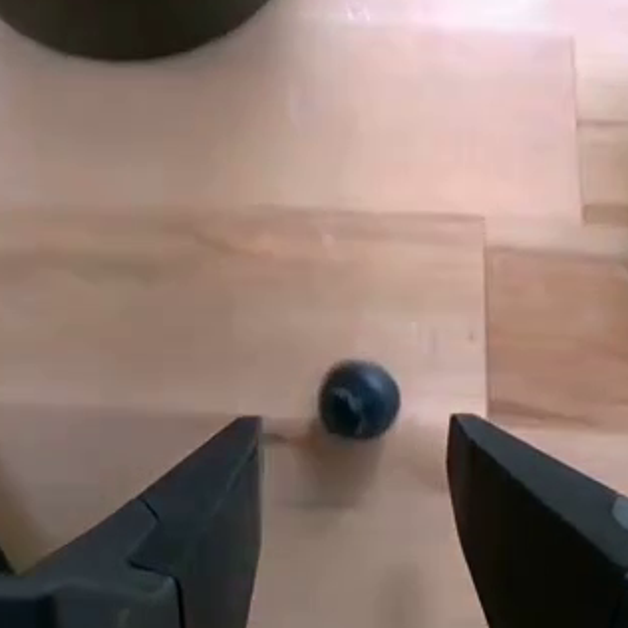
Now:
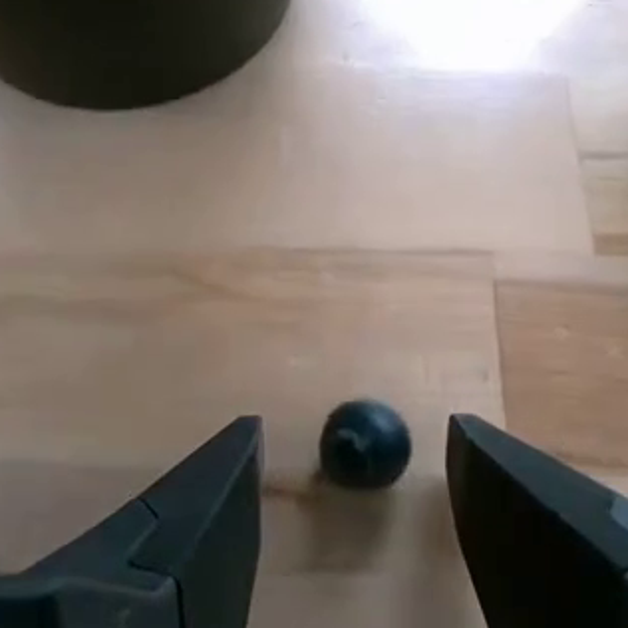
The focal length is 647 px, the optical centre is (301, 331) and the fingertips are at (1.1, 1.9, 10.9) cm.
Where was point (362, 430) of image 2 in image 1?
[356, 391]
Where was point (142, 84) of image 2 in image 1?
[148, 37]
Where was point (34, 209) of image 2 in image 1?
[49, 163]
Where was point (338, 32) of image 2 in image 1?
out of view
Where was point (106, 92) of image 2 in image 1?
[114, 44]
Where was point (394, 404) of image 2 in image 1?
[387, 363]
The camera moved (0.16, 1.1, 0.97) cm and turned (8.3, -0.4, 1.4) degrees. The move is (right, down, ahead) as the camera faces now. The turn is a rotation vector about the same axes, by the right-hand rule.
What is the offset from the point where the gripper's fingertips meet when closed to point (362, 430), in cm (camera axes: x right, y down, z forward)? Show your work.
In image 1: (356, 391)
Lens distortion: small
Without the rotation = (356, 391) rotated by (-8.3, 0.4, -1.4) degrees = (365, 486)
Parallax in y = 486 - 430 = 56 px
Pixels from centre = 486 - 331 = 155 px
Depth = (focal length * move down - pixels from centre * move ahead) / parallax = (647 * 1.1 - 155 * 0.97) / 56 = (711.7 - 150.35) / 56 = 561.35 / 56 = 10.0 cm
Right of the camera = (x - centre x) * depth / focal length = (362 - 301) * 10.0 / 647 = 0.9 cm
Down from the camera = (y - centre y) * depth / focal length = (430 - 331) * 10.0 / 647 = 1.5 cm
Offset = (right, down, depth) - fingertips = (0.9, 1.5, 10.0) - (1.1, 1.9, 10.9) = (-0.2, -0.4, -0.9) cm
Between the fingers? yes
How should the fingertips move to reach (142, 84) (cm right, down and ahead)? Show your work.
In image 1: (148, 37)
Lens distortion: small
Without the rotation = (148, 37) rotated by (-8.3, 0.4, -1.4) degrees = (155, 148)
Parallax in y = 148 - 84 = 64 px
Pixels from centre = 148 - 331 = -183 px
Depth = (focal length * move down - pixels from centre * move ahead) / parallax = (647 * 1.1 - (-183) * 0.97) / 64 = (711.7 - (-177.51)) / 64 = 889.21 / 64 = 13.9 cm
Right of the camera = (x - centre x) * depth / focal length = (142 - 301) * 13.9 / 647 = -3.4 cm
Down from the camera = (y - centre y) * depth / focal length = (84 - 331) * 13.9 / 647 = -5.3 cm
Offset = (right, down, depth) - fingertips = (-3.4, -5.3, 13.9) - (1.1, 1.9, 10.9) = (-4.5, -7.2, 3.0) cm
Between the fingers? no
